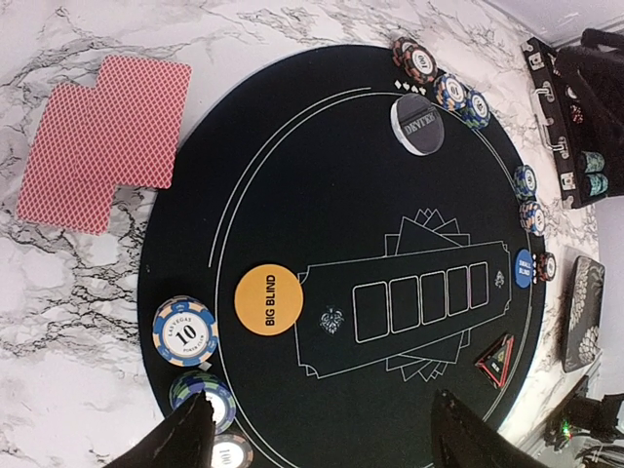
In a Cartesian frame with y pointing up over the image, would subtracting the y of the orange BIG BLIND button at (269, 292) from the y of the red-backed card at (59, 200) give a positive or negative number?
Positive
Suppose the picture is drawn on a screen starting at its top row. Which shows up first, the red-backed card at (59, 200) or the orange BIG BLIND button at (269, 292)?
The red-backed card
To look directly at the red-backed card at (59, 200), should a person sharing the camera's viewpoint turn left or right?
Left
With the origin at the red-backed card at (59, 200) and x increasing to the right in the image, is the orange BIG BLIND button at (269, 292)'s x coordinate positive or negative?
Positive
